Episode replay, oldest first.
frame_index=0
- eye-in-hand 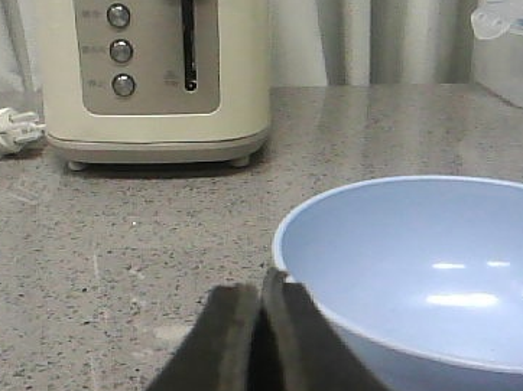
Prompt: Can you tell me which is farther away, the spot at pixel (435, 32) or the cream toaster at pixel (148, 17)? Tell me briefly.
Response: The spot at pixel (435, 32) is more distant.

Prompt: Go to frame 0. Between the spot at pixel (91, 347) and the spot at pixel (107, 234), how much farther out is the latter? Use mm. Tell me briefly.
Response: Roughly 95 millimeters farther from the camera.

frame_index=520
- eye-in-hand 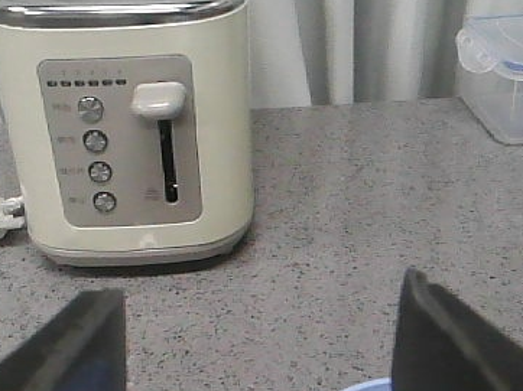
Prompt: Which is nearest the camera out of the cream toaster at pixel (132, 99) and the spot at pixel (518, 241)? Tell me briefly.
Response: Going with the cream toaster at pixel (132, 99).

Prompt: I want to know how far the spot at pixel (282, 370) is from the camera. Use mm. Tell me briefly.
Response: Close to 394 millimeters.

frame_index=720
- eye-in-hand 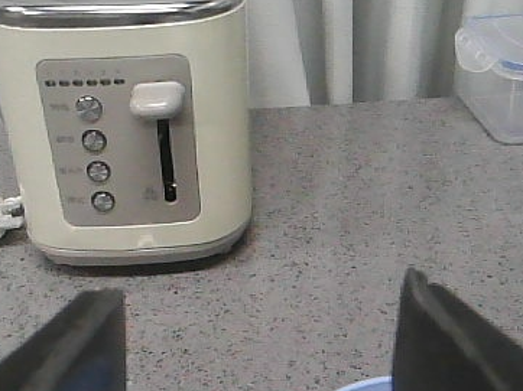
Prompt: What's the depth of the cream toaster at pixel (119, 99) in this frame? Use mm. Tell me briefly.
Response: Maybe 391 millimeters.

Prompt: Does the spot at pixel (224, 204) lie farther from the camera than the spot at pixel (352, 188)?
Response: No.

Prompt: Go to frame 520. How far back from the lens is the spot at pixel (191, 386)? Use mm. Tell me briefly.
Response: 385 millimeters or so.

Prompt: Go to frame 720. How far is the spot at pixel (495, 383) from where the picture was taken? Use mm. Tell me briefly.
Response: Its depth is about 83 millimeters.

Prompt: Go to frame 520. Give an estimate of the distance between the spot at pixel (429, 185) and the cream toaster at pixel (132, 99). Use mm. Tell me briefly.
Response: ~263 millimeters

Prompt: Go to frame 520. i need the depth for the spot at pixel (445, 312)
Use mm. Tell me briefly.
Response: Depth: 101 millimeters.

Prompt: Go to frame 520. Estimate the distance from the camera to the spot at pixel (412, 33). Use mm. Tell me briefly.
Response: About 659 millimeters from the camera.

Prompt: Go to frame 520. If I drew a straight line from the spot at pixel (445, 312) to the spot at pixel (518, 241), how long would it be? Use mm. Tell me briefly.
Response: approx 415 millimeters

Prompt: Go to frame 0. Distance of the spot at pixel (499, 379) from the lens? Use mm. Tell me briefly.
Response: 182 millimeters.

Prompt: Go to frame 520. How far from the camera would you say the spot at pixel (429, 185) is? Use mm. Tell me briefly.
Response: I'd say 552 millimeters.

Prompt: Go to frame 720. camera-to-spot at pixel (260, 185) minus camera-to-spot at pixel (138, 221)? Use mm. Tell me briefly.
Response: It's 123 millimeters deeper.

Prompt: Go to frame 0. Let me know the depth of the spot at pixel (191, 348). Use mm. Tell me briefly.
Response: The spot at pixel (191, 348) sits about 95 millimeters away.

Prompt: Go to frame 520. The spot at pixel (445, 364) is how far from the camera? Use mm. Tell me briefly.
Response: 96 millimeters.

